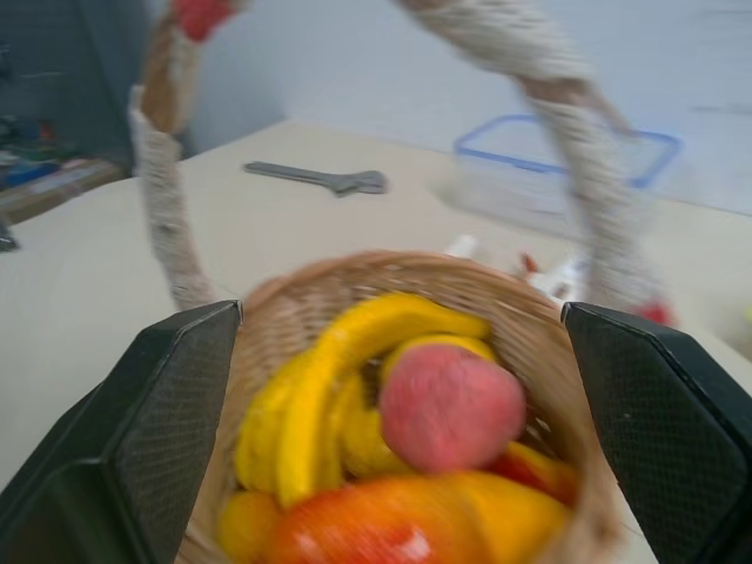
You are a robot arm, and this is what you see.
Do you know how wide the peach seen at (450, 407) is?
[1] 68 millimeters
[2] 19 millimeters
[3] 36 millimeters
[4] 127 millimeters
1
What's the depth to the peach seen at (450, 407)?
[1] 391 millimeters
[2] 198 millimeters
2
